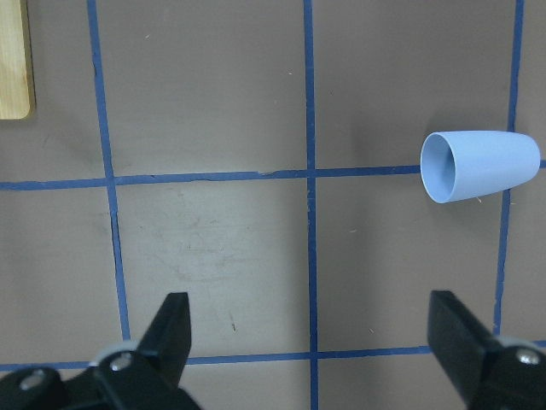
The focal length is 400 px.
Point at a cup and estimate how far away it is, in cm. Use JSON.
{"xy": [481, 165], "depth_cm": 40.8}
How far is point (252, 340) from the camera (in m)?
0.51
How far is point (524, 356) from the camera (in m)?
0.10
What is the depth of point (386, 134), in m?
0.47
